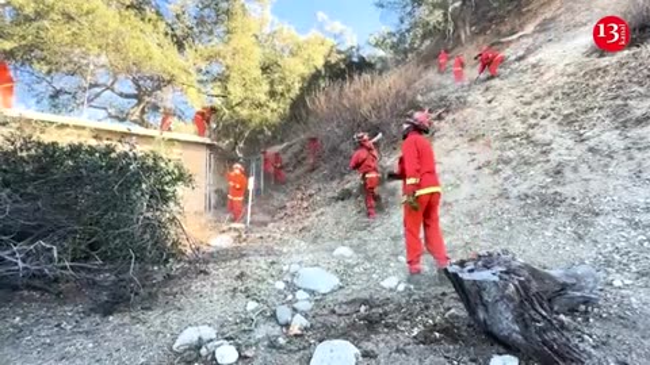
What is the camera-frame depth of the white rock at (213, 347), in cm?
407.4
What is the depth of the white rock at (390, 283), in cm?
524.6
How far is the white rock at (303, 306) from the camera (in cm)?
478.9
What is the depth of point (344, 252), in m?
6.74
